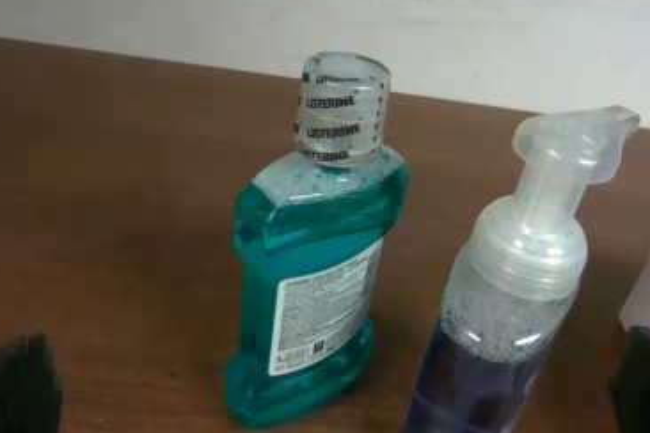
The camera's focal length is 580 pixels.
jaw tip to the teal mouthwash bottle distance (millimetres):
112
